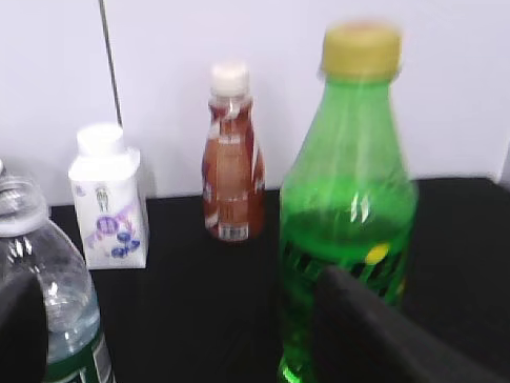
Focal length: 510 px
Query: Estimate the distance between the fingertips and the brown drink bottle @ [231, 186]. Use centimetres.
Result: About 31.4 cm.
